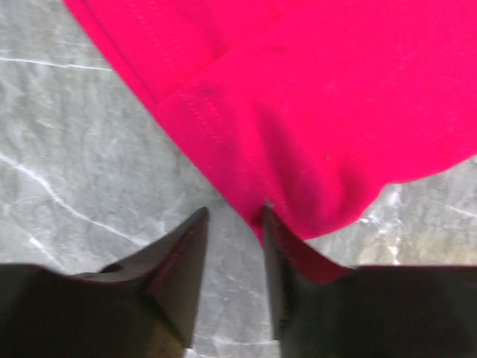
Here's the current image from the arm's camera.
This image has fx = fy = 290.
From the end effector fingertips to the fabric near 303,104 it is 6 centimeters.
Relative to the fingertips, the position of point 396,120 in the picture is higher.
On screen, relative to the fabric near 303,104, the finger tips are lower.
